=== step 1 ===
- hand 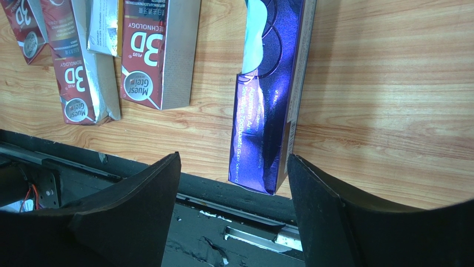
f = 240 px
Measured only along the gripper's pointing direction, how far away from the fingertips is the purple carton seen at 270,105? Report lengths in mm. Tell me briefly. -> Looks like 33 mm.
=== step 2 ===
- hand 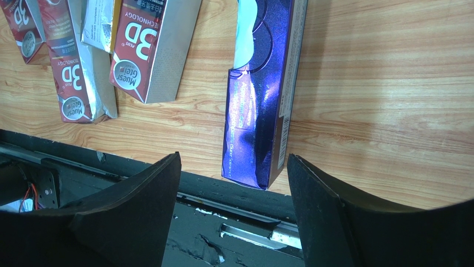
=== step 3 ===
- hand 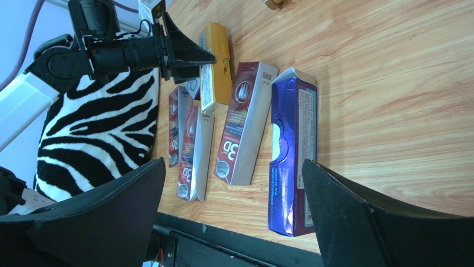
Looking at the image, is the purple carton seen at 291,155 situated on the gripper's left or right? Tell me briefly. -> Going by the photo, right.
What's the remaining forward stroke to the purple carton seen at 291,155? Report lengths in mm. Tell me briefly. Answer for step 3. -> About 74 mm, forward only.
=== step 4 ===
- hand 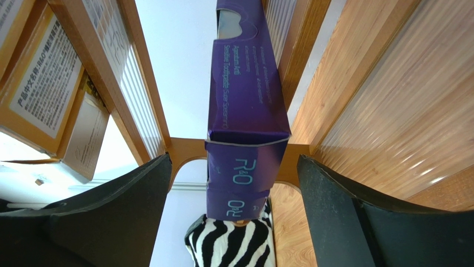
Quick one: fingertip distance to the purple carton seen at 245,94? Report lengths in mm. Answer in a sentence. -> I estimate 45 mm.
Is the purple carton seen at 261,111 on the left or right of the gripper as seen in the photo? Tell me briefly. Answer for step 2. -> Right, as far as I can tell.
